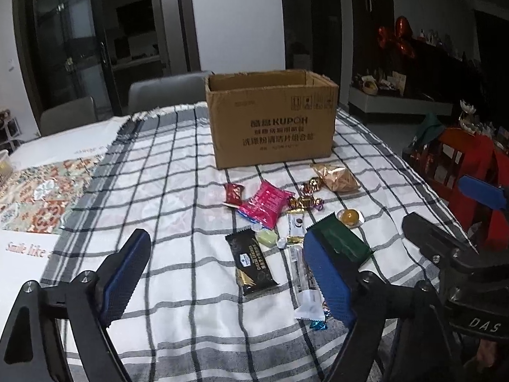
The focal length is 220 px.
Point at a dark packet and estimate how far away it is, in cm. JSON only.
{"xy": [254, 276], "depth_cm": 23.1}
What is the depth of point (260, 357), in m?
0.156
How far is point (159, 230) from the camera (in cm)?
31.0
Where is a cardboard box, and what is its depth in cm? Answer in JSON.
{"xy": [264, 117], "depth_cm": 36.1}
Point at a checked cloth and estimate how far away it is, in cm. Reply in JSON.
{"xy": [188, 335], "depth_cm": 18.3}
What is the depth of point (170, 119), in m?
0.680
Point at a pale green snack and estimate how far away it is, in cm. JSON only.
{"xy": [266, 236], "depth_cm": 27.4}
